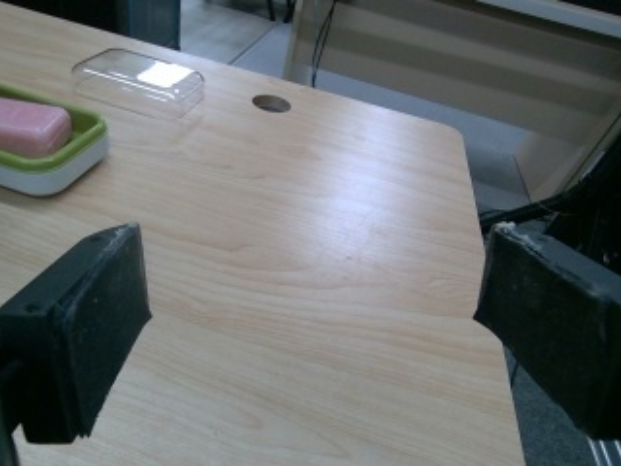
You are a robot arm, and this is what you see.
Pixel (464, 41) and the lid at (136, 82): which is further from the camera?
pixel (464, 41)
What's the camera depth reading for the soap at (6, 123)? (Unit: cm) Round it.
approximately 30 cm
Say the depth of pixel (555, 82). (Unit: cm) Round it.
approximately 114 cm
